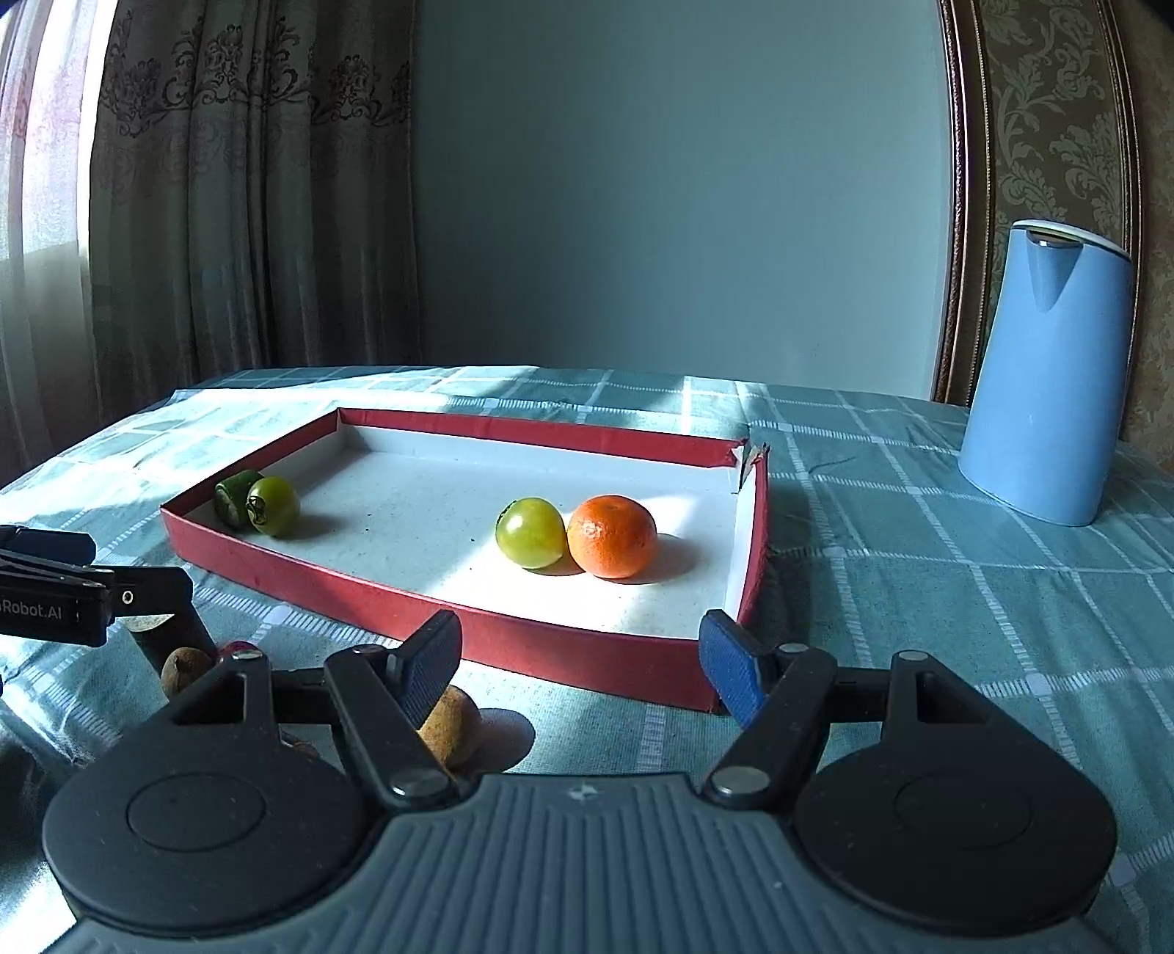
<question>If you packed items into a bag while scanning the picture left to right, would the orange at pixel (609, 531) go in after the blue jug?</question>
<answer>no</answer>
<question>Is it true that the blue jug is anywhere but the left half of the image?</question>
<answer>yes</answer>
